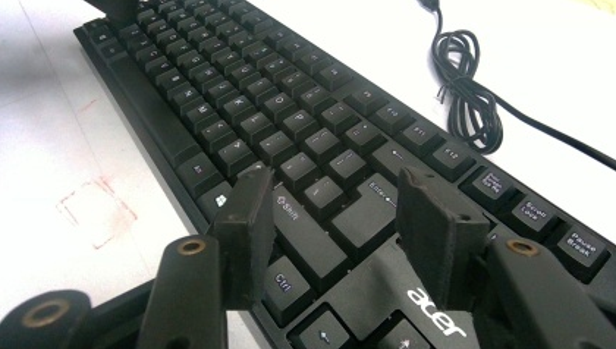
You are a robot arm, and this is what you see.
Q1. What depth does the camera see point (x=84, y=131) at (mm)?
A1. Point (x=84, y=131) sits about 203 mm away.

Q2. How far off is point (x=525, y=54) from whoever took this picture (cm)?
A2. The camera is 23.6 cm from point (x=525, y=54).

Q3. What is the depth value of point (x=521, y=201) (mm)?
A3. It's about 135 mm away.

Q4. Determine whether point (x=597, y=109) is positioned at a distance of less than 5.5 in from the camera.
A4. Nope.

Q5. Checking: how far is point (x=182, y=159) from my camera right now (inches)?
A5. Its depth is about 6.4 in.

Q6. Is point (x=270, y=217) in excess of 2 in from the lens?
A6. Yep.

